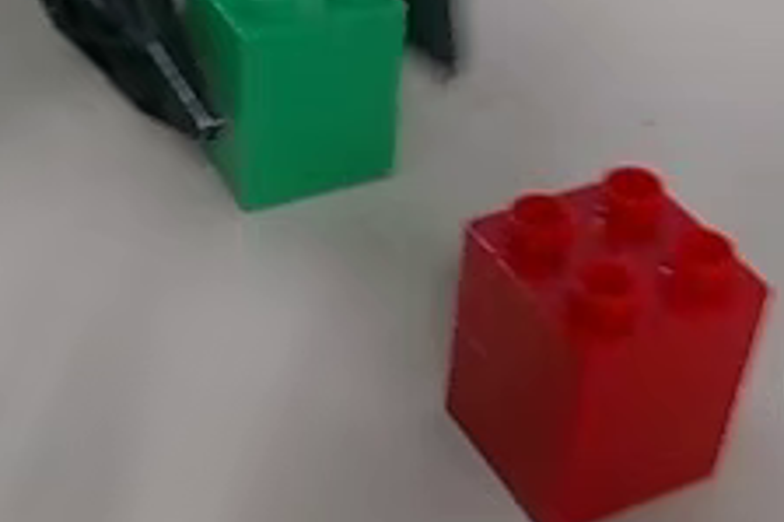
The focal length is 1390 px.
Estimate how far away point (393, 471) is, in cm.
21.4
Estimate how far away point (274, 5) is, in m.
0.24
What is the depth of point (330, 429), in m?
0.22
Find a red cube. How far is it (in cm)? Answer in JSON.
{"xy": [596, 345], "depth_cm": 18.4}
